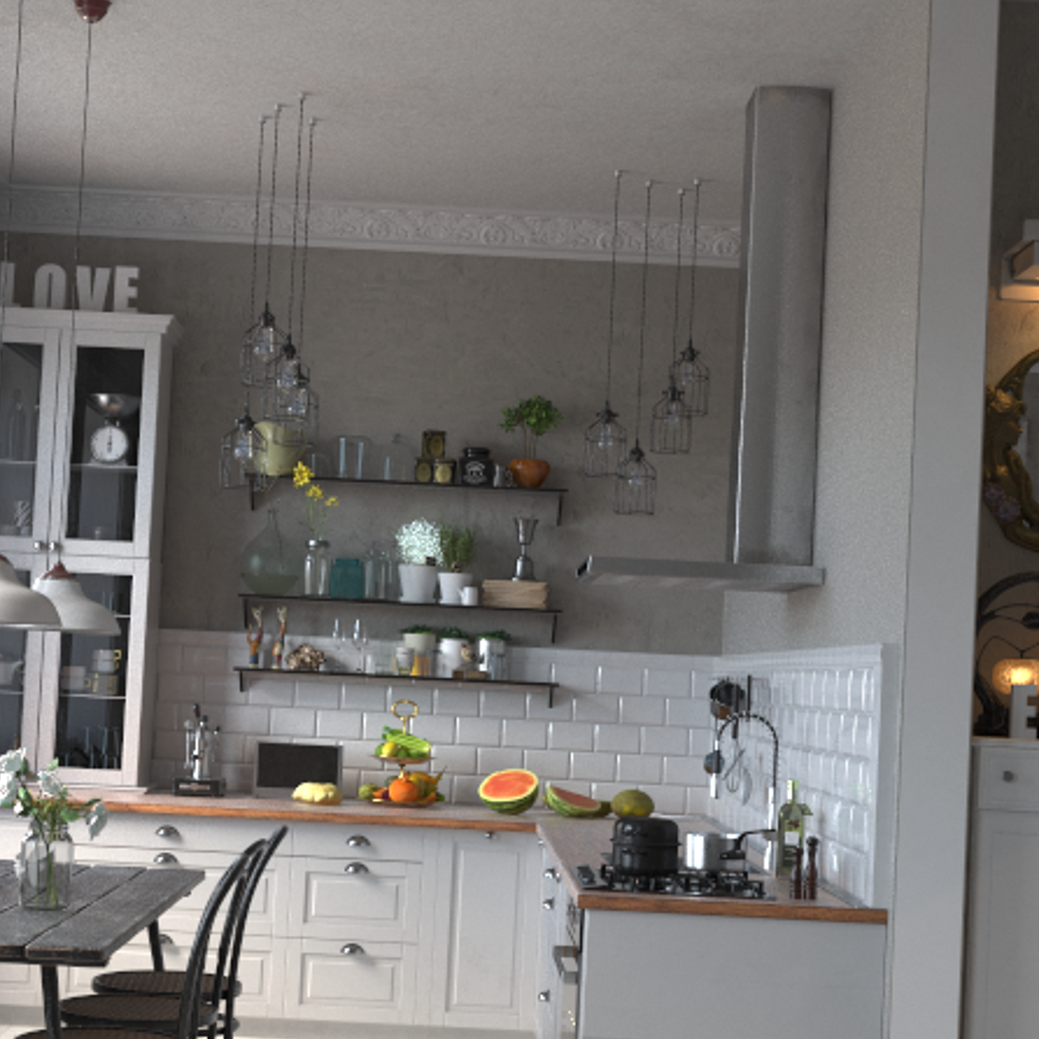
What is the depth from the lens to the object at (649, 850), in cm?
538.6
